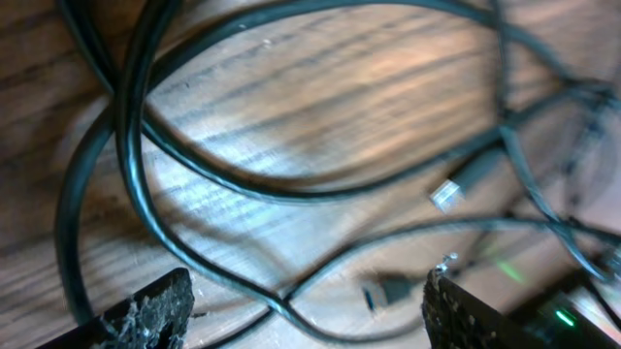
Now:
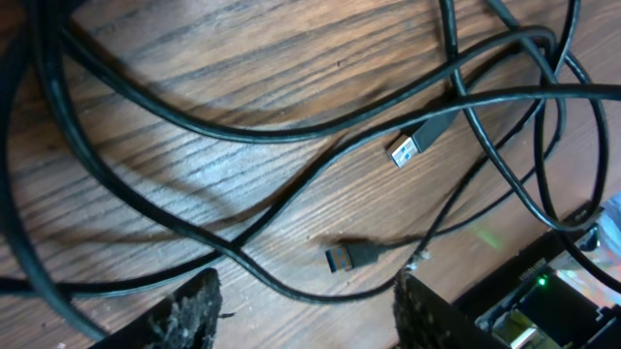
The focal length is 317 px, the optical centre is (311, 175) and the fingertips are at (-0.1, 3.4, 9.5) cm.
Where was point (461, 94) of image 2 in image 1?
[510, 144]
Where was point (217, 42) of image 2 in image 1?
[283, 95]
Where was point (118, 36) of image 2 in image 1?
[191, 93]
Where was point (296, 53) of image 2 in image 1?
[354, 104]
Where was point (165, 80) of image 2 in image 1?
[228, 132]
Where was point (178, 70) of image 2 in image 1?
[241, 122]
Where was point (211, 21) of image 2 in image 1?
[279, 77]
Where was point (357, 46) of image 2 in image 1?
[413, 96]
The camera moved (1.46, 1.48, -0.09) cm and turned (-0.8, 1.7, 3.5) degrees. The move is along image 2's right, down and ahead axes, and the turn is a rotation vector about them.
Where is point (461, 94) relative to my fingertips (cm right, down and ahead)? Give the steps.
In image 1: (510, 144)
Lens distortion: small
Corrected for the turn = (510, 144) rotated by (0.8, -1.7, -3.5) degrees = (495, 128)
Disparity in x = 495 - 461 = 34 px
Pixels from centre = 495 - 311 = 184 px
Depth = (focal length × move right - pixels from centre × move ahead) / disparity = (317 × 1.46 - 184 × (-0.09)) / 34 = (462.82 - (-16.56)) / 34 = 479.38 / 34 = 14.1 cm
Right of the camera = (x - centre x) × depth / focal length = (461 - 311) × 14.1 / 317 = 6.7 cm
Down from the camera = (y - centre y) × depth / focal length = (94 - 175) × 14.1 / 317 = -3.6 cm
Offset = (right, down, depth) - fingertips = (6.7, -3.6, 14.1) - (-0.1, 3.4, 9.5) = (6.8, -7.0, 4.6) cm
Would closing now pinch that exact spot? no
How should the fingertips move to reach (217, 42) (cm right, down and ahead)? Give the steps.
In image 1: (283, 95)
Lens distortion: small
Corrected for the turn = (283, 95) rotated by (0.8, -1.7, -3.5) degrees = (268, 92)
Disparity in x = 268 - 217 = 51 px
Pixels from centre = 268 - 311 = -43 px
Depth = (focal length × move right - pixels from centre × move ahead) / disparity = (317 × 1.46 - (-43) × (-0.09)) / 51 = (462.82 - 3.87) / 51 = 458.95 / 51 = 9.0 cm
Right of the camera = (x - centre x) × depth / focal length = (217 - 311) × 9.0 / 317 = -2.7 cm
Down from the camera = (y - centre y) × depth / focal length = (42 - 175) × 9.0 / 317 = -3.8 cm
Offset = (right, down, depth) - fingertips = (-2.7, -3.8, 9.0) - (-0.1, 3.4, 9.5) = (-2.6, -7.2, -0.5) cm
Would closing now pinch that exact spot? no
